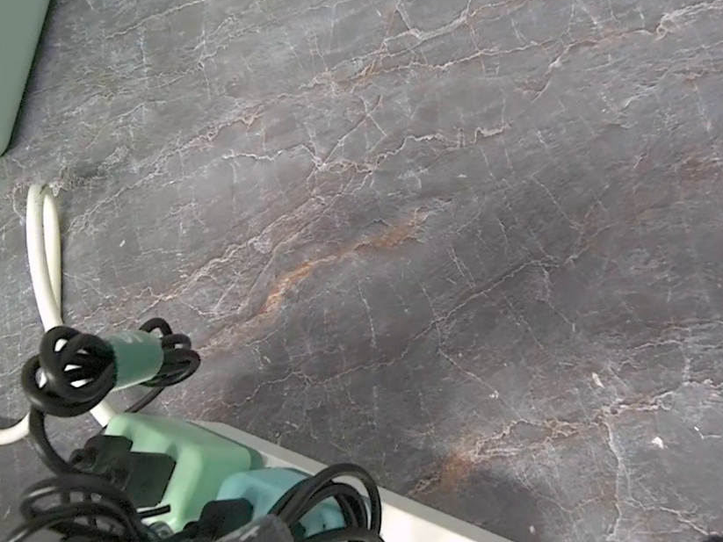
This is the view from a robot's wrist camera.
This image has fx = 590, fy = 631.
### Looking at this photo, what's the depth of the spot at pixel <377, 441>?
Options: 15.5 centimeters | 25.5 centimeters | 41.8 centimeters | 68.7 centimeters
25.5 centimeters

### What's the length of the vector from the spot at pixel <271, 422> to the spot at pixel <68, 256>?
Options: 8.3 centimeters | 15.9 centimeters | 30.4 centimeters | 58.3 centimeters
15.9 centimeters

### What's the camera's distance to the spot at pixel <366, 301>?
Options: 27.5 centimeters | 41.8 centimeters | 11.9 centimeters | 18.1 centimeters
27.5 centimeters

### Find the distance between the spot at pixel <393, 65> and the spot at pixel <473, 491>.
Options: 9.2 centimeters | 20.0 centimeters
20.0 centimeters

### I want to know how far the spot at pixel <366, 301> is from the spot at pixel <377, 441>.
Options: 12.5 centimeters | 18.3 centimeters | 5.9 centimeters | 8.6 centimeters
5.9 centimeters

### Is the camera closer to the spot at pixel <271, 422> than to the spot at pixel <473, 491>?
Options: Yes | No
No

